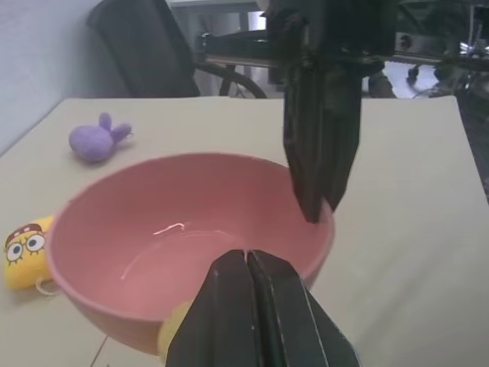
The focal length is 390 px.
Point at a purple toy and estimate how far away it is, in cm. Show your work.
Location: (92, 142)
Edges: (89, 125), (113, 150)
Apparent size = sqrt((113 - 89)^2 + (150 - 125)^2) = 35 px
True size: about 5.4 cm
Depth = focal length * true size / apparent size = 390 * 5.4 / 35 = 60.2 cm
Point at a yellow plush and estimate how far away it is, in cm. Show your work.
Location: (24, 252)
Edges: (26, 287), (28, 224)
Apparent size = sqrt((28 - 26)^2 + (287 - 224)^2) = 63 px
True size: about 6.7 cm
Depth = focal length * true size / apparent size = 390 * 6.7 / 63 = 41.5 cm
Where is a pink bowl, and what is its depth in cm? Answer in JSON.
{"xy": [134, 243], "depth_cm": 22.9}
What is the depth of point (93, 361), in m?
0.360
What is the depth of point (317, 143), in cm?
17.7
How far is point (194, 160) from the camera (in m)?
0.237
